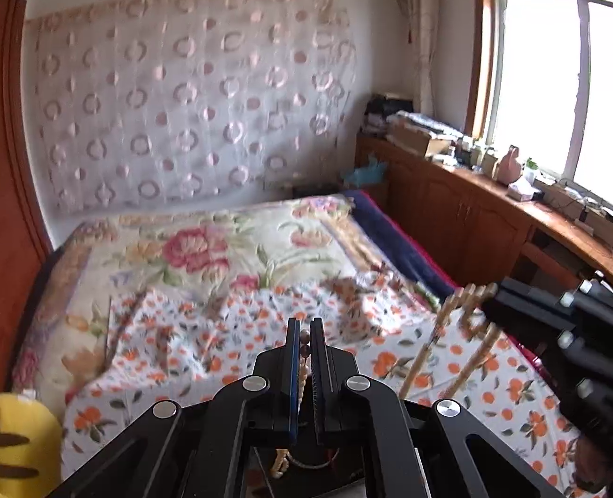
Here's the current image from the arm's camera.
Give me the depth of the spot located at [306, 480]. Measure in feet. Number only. 0.7
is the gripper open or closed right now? it looks nearly closed, with its two black fingers close together.
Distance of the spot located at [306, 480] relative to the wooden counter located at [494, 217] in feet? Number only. 4.7
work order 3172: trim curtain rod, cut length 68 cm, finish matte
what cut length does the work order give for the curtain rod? 68 cm
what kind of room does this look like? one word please bedroom
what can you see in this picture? there's a black gripper, floral fabrics, a wooden cabinet with clutter on top, a window, a curtain and something yellow at the left edge.
